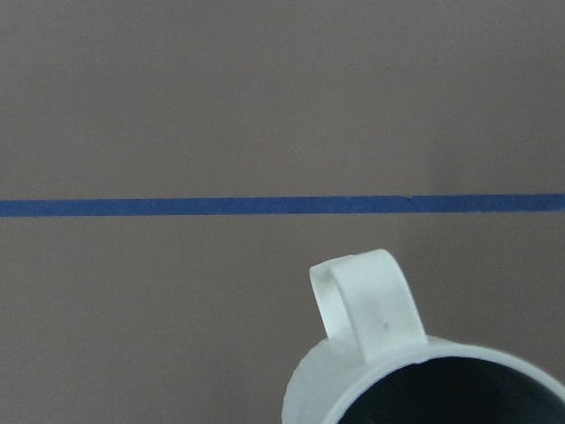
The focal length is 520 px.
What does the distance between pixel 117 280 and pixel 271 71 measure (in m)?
0.151

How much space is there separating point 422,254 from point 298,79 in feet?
0.400

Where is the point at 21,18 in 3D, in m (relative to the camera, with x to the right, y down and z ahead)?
(-0.159, -0.118, 0.309)

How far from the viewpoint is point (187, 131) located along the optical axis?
303 mm

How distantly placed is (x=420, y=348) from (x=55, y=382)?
22.8 cm

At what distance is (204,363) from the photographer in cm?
30.0

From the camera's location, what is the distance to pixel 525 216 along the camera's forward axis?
29.5cm

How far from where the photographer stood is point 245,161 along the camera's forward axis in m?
0.302

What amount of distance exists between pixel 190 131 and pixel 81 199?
7.6 cm

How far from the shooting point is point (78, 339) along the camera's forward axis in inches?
11.91

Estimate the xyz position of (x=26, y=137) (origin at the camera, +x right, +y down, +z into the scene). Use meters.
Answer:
(-0.154, -0.045, 0.307)

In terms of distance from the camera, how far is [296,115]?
30.1cm

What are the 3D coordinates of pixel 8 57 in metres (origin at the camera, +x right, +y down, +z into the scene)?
(-0.167, -0.094, 0.308)

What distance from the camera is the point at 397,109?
0.982ft

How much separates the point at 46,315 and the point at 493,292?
0.836ft

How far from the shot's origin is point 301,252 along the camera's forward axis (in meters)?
0.299

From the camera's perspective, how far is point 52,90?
30.7 cm

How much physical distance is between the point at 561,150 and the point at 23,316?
32.2cm
